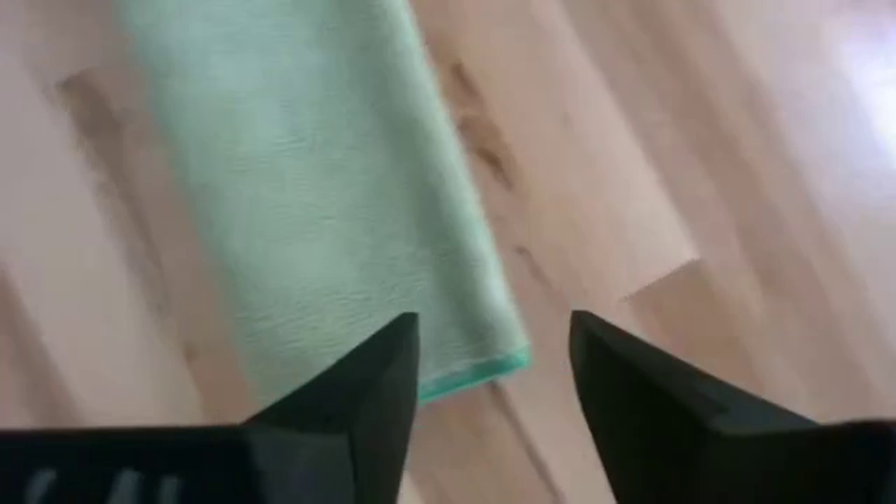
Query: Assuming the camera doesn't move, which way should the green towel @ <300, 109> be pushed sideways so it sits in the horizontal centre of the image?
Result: Right.
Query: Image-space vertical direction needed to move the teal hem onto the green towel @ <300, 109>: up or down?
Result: Up.
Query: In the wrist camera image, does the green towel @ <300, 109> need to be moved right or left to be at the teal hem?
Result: Right.
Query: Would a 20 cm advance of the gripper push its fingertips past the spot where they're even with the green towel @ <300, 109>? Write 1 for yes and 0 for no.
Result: 1
